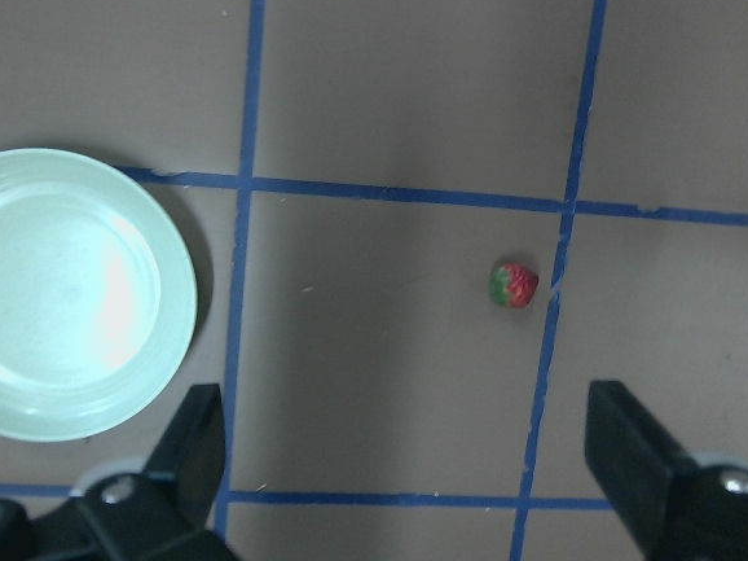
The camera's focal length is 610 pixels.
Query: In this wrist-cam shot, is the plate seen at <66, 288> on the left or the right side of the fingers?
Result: Going by the photo, left.
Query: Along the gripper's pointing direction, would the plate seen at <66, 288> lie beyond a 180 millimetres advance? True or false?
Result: True.
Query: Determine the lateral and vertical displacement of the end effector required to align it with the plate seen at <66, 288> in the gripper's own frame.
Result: Go 222 millimetres to the left and 44 millimetres down.
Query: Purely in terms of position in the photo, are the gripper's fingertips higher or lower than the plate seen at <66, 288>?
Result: The gripper's fingertips are lower in the photo.
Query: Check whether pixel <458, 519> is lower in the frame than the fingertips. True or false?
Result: True.
